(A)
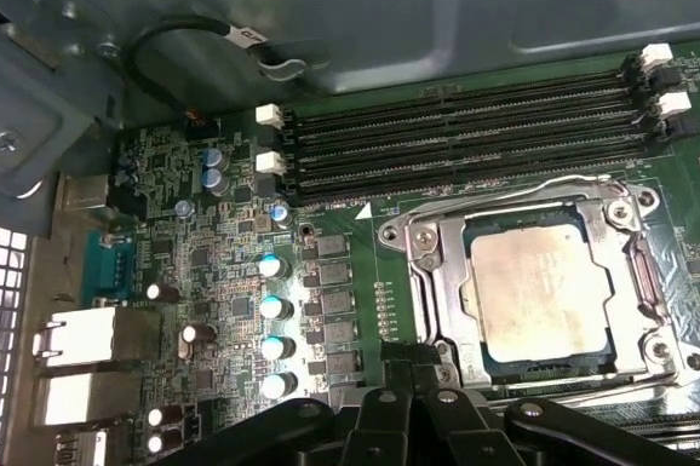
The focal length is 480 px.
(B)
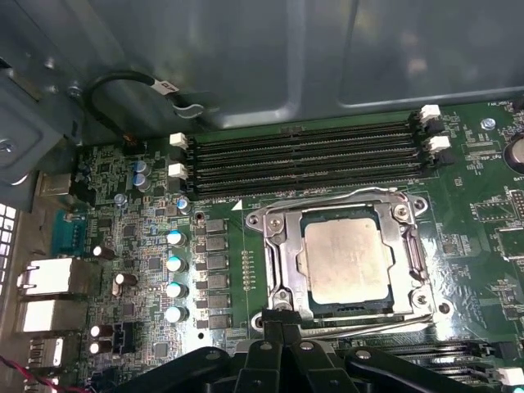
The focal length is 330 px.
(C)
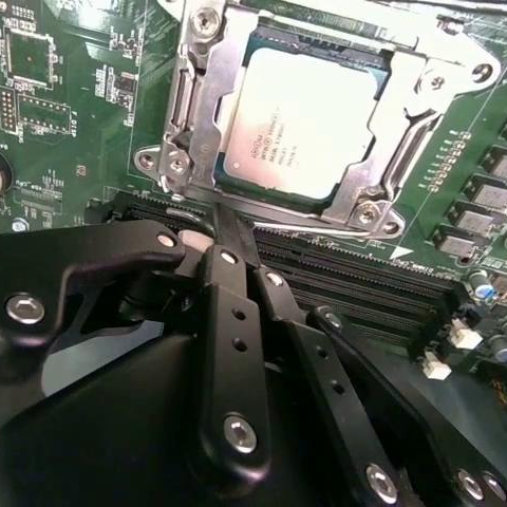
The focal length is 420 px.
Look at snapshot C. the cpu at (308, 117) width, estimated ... 4.4 centimetres.
